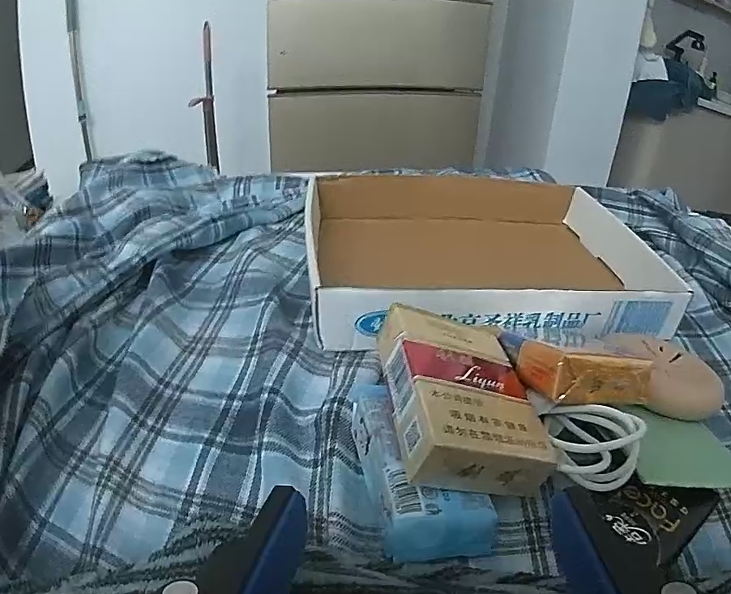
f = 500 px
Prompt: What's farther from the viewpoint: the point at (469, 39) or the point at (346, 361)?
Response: The point at (469, 39)

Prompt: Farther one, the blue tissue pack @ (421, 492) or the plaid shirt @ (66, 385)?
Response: The plaid shirt

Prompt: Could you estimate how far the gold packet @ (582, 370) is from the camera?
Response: 187 mm

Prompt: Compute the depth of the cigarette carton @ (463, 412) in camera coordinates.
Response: 175 mm

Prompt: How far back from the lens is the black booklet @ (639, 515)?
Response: 158 mm

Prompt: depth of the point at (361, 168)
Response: 1237 mm

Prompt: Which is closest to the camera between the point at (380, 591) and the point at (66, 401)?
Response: The point at (380, 591)

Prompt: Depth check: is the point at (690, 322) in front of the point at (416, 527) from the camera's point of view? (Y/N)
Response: N

